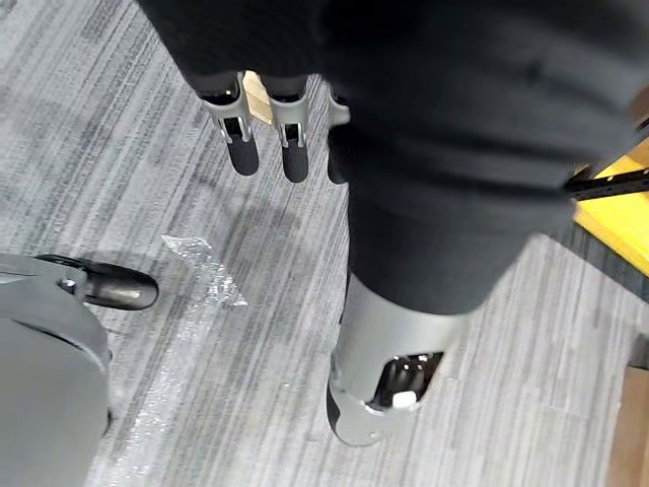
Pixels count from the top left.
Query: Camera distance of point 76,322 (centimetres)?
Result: 25.1 centimetres
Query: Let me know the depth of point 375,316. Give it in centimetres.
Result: 8.5 centimetres
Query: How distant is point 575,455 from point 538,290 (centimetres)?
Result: 54.8 centimetres
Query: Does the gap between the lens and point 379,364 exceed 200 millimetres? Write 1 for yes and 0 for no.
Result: 0
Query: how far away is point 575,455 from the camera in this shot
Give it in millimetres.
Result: 948 millimetres
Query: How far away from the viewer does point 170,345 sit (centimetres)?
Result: 55.9 centimetres
